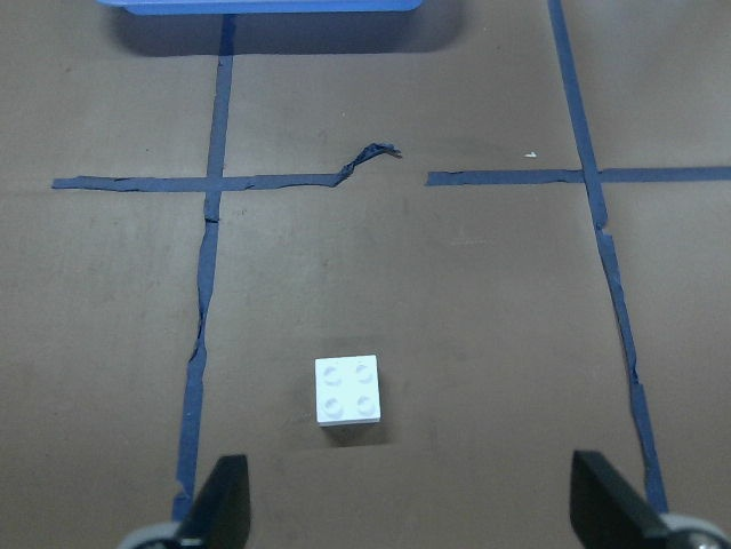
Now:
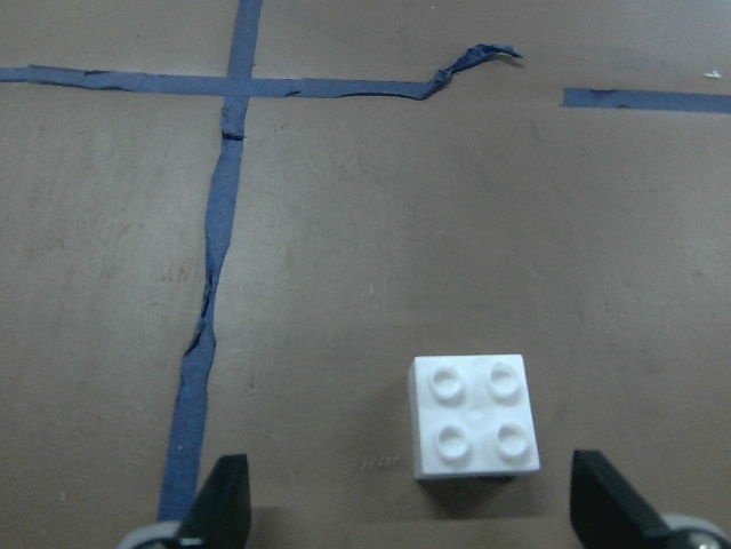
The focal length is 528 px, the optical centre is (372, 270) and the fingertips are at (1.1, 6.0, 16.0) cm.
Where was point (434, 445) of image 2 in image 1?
[323, 408]
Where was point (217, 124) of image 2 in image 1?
[201, 212]
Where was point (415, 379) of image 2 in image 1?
[315, 371]
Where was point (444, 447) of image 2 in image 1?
[328, 408]
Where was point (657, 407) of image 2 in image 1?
[463, 380]
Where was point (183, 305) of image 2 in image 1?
[186, 332]
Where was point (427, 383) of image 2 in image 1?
[321, 374]
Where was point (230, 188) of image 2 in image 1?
[211, 256]
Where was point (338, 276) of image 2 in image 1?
[277, 309]
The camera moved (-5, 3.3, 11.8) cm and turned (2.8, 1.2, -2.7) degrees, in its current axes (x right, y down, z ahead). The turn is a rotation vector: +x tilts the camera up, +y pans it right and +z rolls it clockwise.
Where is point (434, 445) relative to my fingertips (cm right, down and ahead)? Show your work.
In image 1: (323, 408)
Lens distortion: small
Corrected for the turn = (323, 408) rotated by (-2.8, -1.2, 2.7) degrees = (304, 434)
Shift in x = 304 - 434 = -130 px
Pixels from centre = 304 - 372 = -68 px
Depth = (focal length · move right - pixels from centre · move ahead) / shift = (528 · (-5) - (-68) · 11.8) / (-130) = (-2640 - (-802.4)) / (-130) = -1837.6 / (-130) = 14.1 cm
Right of the camera = (x - centre x) · depth / focal length = (434 - 372) · 14.1 / 528 = 1.7 cm
Down from the camera = (y - centre y) · depth / focal length = (445 - 270) · 14.1 / 528 = 4.7 cm
Offset = (right, down, depth) - fingertips = (1.7, 4.7, 14.1) - (1.1, 6.0, 16.0) = (0.6, -1.3, -1.9) cm
If I closed now, would that point be between the fingertips? maybe
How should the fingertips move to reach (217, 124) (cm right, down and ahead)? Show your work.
In image 1: (201, 212)
Lens distortion: small
Corrected for the turn = (201, 212) rotated by (-2.8, -1.2, 2.7) degrees = (192, 229)
Shift in y = 229 - 124 = 105 px
Pixels from centre = 229 - 270 = -41 px
Depth = (focal length · move down - pixels from centre · move ahead) / shift = (528 · 3.3 - (-41) · 11.8) / 105 = (1742.4 - (-483.8)) / 105 = 2226.2 / 105 = 21.2 cm
Right of the camera = (x - centre x) · depth / focal length = (217 - 372) · 21.2 / 528 = -6.2 cm
Down from the camera = (y - centre y) · depth / focal length = (124 - 270) · 21.2 / 528 = -5.9 cm
Offset = (right, down, depth) - fingertips = (-6.2, -5.9, 21.2) - (1.1, 6.0, 16.0) = (-7.3, -11.9, 5.2) cm
If I closed now, would that point be between the fingertips? no
